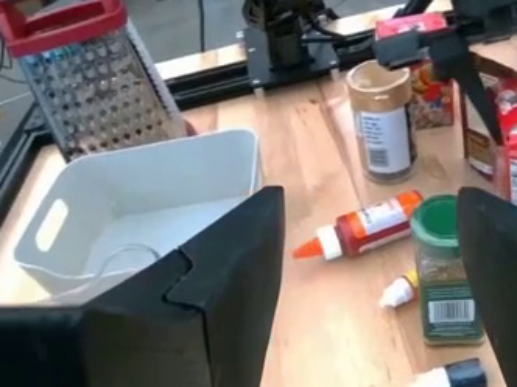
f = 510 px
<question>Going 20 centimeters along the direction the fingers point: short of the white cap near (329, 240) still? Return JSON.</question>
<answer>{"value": true}</answer>
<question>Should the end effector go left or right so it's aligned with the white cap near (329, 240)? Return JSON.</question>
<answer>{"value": "left"}</answer>
